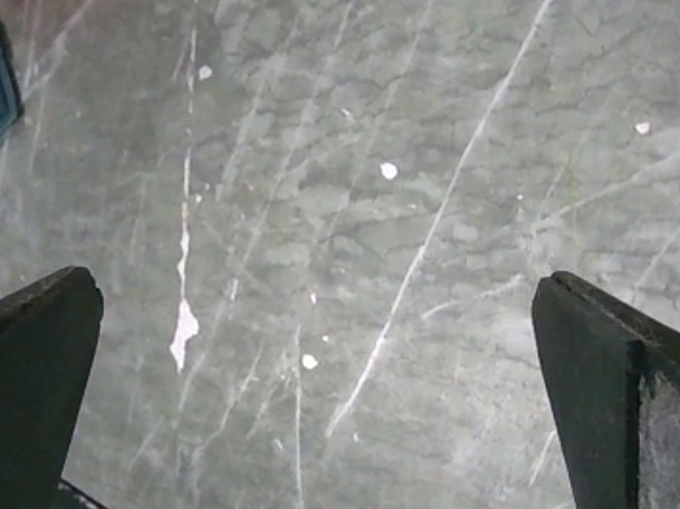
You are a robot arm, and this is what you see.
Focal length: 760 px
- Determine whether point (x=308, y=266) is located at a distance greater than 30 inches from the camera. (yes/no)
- no
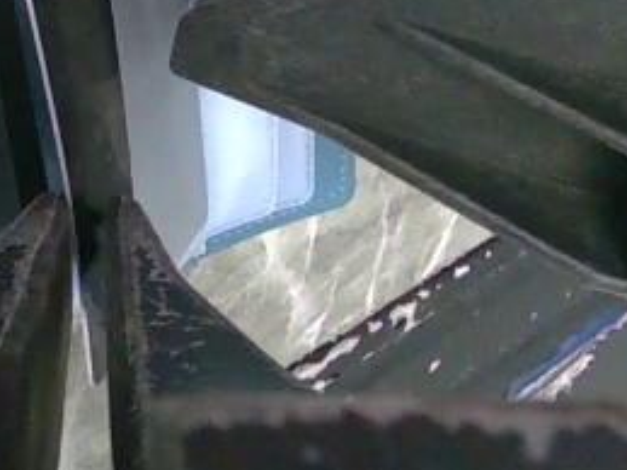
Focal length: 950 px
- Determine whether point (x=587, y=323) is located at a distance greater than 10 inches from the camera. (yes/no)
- yes
